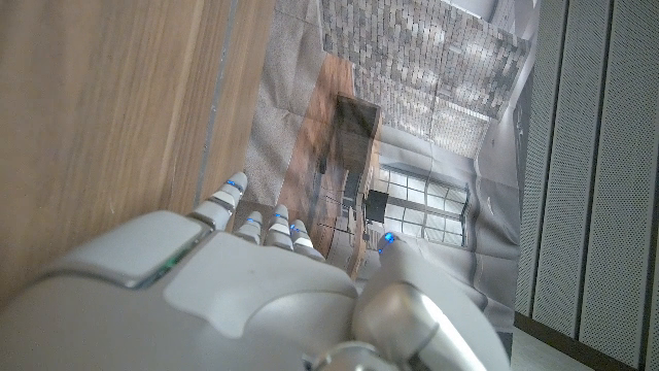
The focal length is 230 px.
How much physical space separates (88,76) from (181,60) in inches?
3.54

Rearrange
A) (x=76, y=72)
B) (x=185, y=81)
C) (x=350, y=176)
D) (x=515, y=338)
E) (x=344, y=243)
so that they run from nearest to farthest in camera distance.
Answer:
(x=76, y=72) < (x=185, y=81) < (x=344, y=243) < (x=350, y=176) < (x=515, y=338)

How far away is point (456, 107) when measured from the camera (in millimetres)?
675

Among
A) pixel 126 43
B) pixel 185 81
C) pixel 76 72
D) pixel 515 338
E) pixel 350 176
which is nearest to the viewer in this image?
pixel 76 72

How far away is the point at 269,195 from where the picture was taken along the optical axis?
0.534 meters

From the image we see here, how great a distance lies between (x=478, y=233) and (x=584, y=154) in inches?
41.13

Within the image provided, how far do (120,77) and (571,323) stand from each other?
5.714ft

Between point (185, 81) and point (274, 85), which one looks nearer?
point (185, 81)

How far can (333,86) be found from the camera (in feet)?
1.930

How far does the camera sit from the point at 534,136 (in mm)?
1400

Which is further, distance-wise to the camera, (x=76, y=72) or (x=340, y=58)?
(x=340, y=58)

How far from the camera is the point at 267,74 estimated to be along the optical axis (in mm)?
557

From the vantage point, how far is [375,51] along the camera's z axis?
0.624 meters

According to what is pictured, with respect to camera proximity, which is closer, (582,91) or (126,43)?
(126,43)

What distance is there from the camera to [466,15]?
0.702 meters

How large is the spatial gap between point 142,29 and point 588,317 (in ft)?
5.622

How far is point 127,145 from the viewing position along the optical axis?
139 millimetres

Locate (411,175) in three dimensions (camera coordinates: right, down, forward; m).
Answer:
(0.238, -0.039, 0.630)

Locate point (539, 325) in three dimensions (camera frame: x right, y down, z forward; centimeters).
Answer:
(113.8, 65.9, 121.5)

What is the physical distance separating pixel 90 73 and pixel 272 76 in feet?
1.634

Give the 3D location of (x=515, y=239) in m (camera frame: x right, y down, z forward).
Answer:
(0.574, 0.135, 0.689)

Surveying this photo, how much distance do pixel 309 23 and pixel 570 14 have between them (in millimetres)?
1756

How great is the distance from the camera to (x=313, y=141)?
1.889 ft
